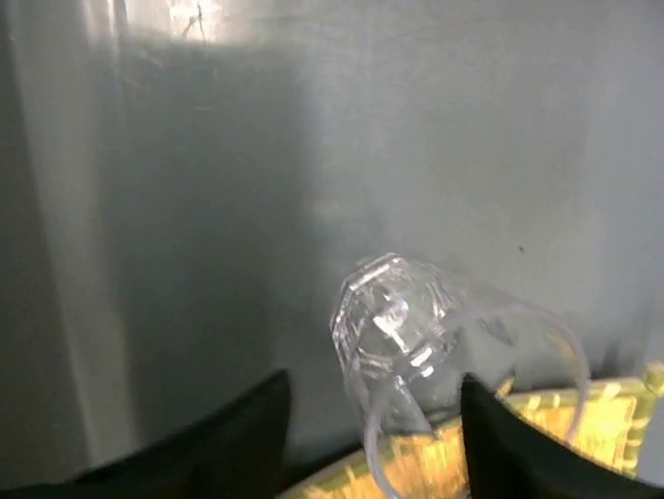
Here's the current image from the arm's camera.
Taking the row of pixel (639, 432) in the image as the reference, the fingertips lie above it.
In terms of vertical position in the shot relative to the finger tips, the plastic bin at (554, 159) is further up.
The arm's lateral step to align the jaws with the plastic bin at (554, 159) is 66 mm right.
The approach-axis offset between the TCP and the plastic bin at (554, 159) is 92 mm.
